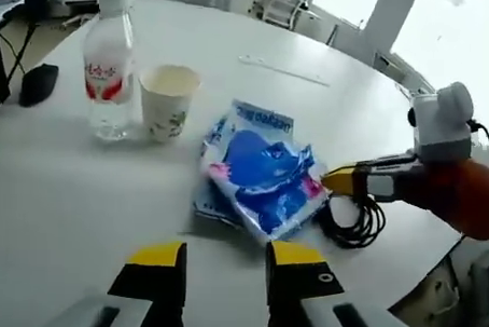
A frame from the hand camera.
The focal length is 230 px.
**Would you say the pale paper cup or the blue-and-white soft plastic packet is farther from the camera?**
the blue-and-white soft plastic packet

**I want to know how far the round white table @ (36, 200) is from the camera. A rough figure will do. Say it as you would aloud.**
seventeen centimetres

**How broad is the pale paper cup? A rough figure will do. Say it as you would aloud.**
five centimetres

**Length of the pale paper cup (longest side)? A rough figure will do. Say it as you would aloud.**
nine centimetres

